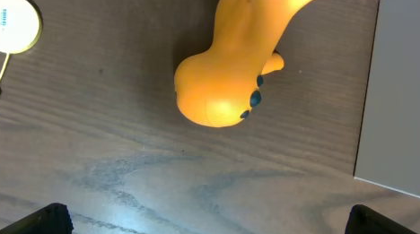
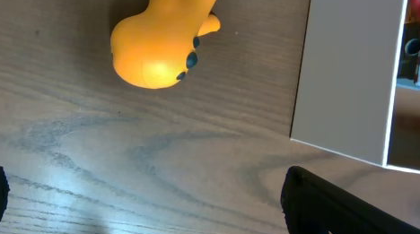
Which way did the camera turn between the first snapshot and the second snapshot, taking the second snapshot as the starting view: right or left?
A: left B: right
A
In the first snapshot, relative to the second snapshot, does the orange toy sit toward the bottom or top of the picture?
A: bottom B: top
A
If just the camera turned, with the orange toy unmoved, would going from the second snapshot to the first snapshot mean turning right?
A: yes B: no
B
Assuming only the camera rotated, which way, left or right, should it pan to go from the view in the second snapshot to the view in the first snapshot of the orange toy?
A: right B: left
B
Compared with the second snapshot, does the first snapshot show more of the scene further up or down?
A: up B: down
A
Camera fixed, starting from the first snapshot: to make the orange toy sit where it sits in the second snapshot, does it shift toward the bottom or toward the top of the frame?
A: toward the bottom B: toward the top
B
